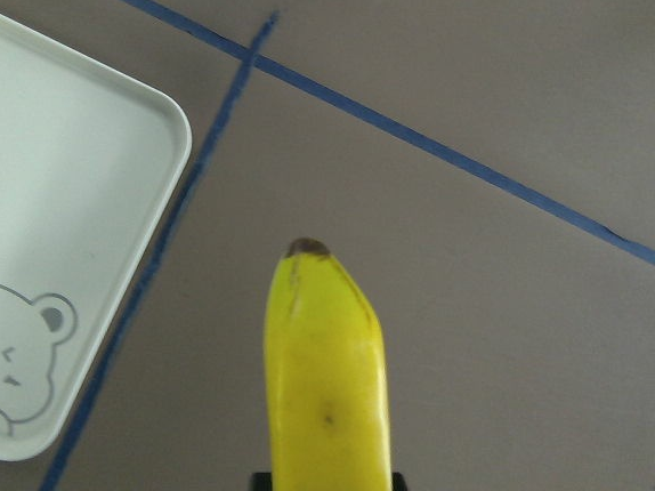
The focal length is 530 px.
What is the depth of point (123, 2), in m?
0.380
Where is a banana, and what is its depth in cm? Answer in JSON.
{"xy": [331, 377], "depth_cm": 12.8}
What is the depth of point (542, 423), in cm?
38.4
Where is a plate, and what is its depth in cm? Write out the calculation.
Location: (27, 206)
Edge pixels: (58, 43), (58, 435)
Apparent size = 435 - 43 = 392 px
Real size ≈ 26.9 cm
Distance = focal length · real size / apparent size = 530 · 26.9 / 392 = 36.4 cm
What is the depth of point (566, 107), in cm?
39.7
